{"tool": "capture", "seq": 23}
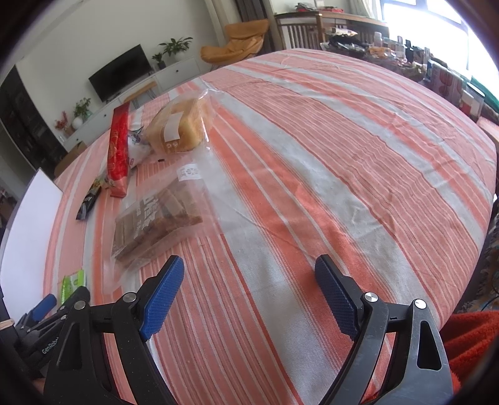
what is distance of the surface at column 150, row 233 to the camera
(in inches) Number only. 5.6
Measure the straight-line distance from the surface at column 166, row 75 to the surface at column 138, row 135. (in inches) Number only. 102.6
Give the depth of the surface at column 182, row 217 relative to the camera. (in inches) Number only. 5.8
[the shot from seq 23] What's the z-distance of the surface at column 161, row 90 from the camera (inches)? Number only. 83.2
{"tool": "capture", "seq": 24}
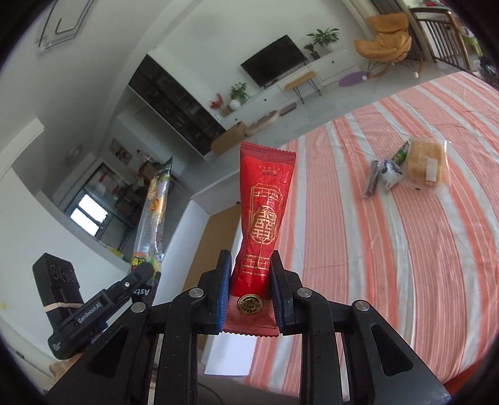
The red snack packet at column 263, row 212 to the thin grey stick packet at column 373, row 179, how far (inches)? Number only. 12.6
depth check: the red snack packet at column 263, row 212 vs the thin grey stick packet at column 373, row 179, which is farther thin grey stick packet
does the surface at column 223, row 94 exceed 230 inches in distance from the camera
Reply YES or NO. NO
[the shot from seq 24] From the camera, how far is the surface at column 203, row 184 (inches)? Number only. 115.3
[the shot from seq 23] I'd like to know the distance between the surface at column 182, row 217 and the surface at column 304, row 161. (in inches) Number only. 4.8
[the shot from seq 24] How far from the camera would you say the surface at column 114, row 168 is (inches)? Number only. 182.3
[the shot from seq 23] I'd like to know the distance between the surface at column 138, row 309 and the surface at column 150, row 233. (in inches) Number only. 3.4
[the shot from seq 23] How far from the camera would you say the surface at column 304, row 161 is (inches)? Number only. 6.8
